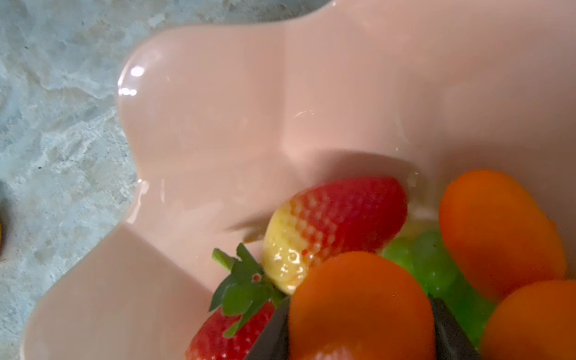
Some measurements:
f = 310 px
The fruit bowl seen at (432, 32) and the spot at pixel (84, 273) sit about 14.3 cm from each other.
Depth comparison of the spot at pixel (428, 288) and the spot at pixel (290, 338): the farther is the spot at pixel (428, 288).
The fruit bowl seen at (432, 32) is at a depth of 8.8 cm.
The image puts the spot at pixel (95, 343) at a depth of 13.9 cm.
distance from the spot at pixel (562, 101) to the spot at pixel (95, 343) is roughly 18.0 cm
The spot at pixel (562, 101) appears at a camera distance of 8.1 cm.
The z-distance from the camera to the spot at pixel (16, 210) is 23.3 cm.
